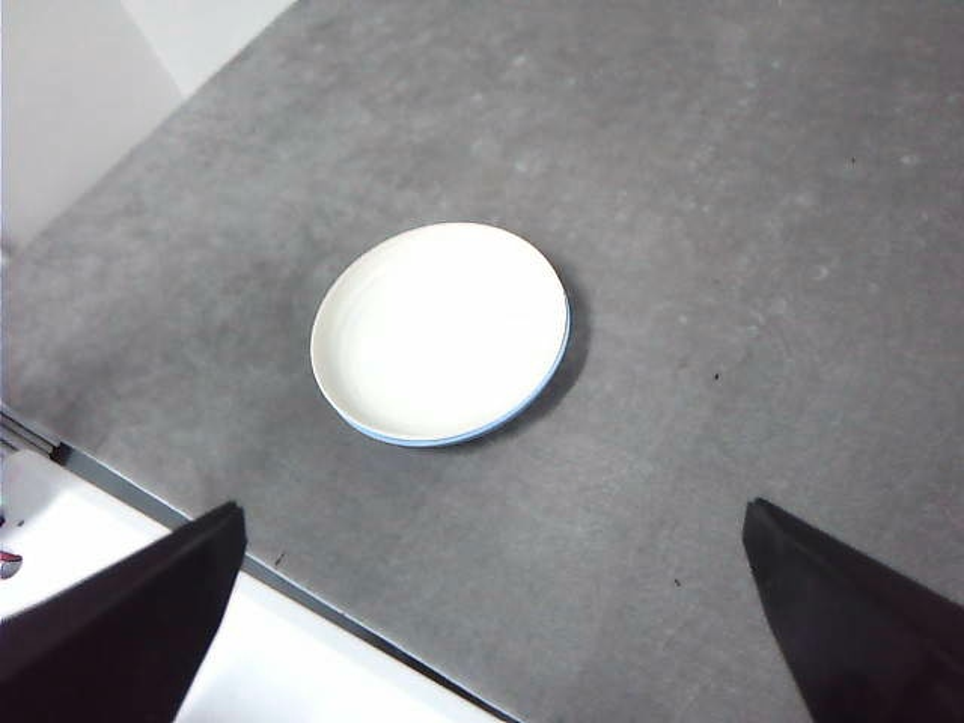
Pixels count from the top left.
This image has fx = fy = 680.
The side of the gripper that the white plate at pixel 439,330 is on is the left.
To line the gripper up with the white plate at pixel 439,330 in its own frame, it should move 4.5 centimeters to the left and 10.5 centimeters down.
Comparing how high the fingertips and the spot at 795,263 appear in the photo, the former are lower.
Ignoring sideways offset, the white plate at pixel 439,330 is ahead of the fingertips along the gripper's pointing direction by 41.6 centimeters.
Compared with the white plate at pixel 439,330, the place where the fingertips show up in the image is lower.
